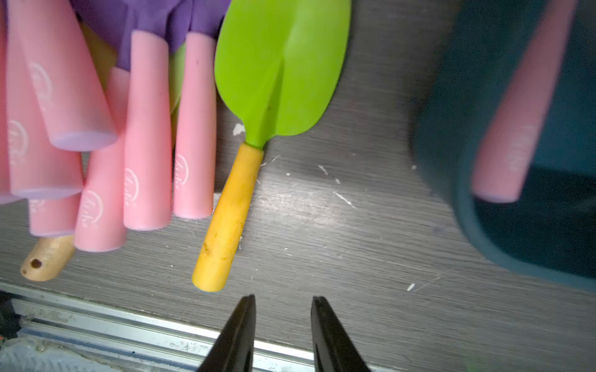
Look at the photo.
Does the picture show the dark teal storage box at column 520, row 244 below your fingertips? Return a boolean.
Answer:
False.
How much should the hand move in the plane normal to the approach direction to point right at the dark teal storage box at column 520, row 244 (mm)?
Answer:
Right 110 mm / up 21 mm.
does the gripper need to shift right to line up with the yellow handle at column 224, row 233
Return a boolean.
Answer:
False
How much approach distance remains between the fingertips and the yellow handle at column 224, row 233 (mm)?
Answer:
49 mm.
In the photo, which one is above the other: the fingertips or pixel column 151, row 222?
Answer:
Pixel column 151, row 222.
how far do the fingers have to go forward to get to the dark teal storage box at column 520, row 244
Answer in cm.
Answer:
1.6 cm.
